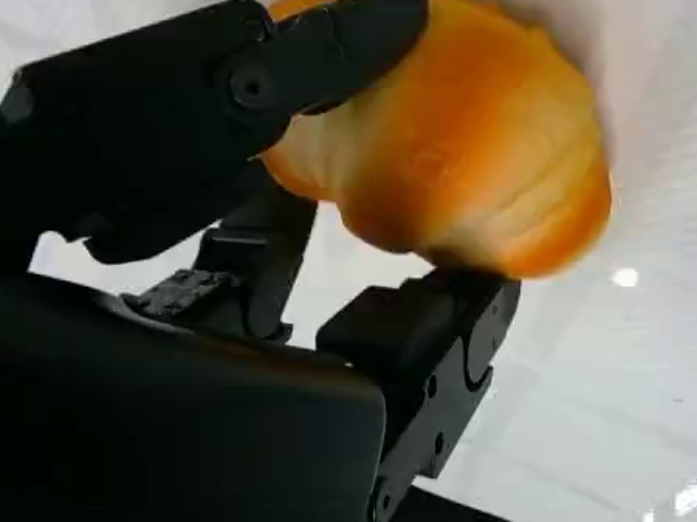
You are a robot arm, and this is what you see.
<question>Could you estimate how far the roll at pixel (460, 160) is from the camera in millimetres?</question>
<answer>116 mm</answer>
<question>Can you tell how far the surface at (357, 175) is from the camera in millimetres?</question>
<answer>129 mm</answer>
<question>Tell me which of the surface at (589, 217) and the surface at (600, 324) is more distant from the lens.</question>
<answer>The surface at (600, 324)</answer>
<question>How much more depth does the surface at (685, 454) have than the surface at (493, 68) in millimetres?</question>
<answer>117 mm</answer>
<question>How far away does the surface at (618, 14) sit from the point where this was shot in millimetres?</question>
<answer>122 mm</answer>
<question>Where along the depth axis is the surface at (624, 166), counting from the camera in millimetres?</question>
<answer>147 mm</answer>
